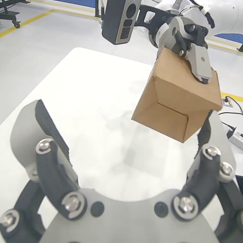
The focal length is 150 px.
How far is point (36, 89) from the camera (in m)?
0.442
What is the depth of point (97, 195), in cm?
6.0
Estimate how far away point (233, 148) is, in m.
1.206
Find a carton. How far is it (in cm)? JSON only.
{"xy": [178, 98], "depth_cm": 16.3}
